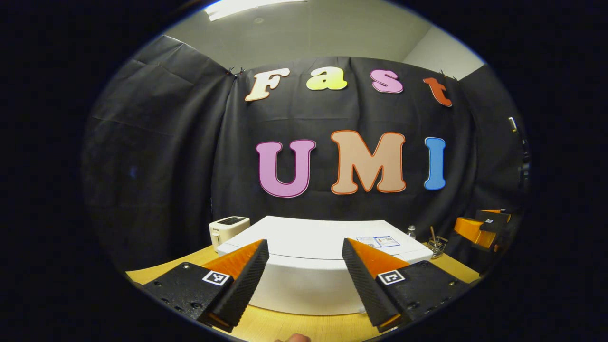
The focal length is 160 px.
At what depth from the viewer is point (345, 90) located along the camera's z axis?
0.633 meters

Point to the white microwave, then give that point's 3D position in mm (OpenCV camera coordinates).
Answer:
(308, 280), at (10, 188, 181)

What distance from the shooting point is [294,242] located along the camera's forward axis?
274mm

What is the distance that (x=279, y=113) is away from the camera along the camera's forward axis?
0.708m

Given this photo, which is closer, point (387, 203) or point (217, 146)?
point (387, 203)

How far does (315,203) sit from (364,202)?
210mm

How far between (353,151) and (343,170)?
0.098 meters

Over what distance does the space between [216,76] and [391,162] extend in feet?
3.970

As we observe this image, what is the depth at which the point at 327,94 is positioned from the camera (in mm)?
651

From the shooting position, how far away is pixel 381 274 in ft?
0.199

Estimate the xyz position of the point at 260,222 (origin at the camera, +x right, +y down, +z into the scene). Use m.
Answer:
(-0.119, 0.155, 0.394)

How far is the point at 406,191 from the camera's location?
1.831 ft

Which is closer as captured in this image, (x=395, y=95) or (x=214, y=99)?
(x=395, y=95)

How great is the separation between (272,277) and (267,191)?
526mm

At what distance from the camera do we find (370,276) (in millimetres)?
65

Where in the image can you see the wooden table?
(294, 327)

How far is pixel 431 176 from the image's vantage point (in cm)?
52.5

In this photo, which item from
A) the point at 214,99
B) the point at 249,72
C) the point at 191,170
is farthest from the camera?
the point at 249,72

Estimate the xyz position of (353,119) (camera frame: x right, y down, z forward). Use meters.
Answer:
(0.222, -0.269, 0.603)
